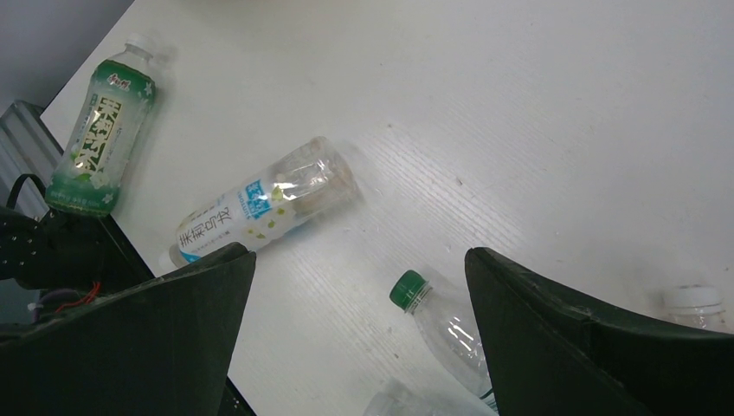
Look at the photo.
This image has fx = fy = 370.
> How long is the bottle located at (82, 191) at its longest point? Measure in mm. Reply in plain English.
It measures roughly 217 millimetres.
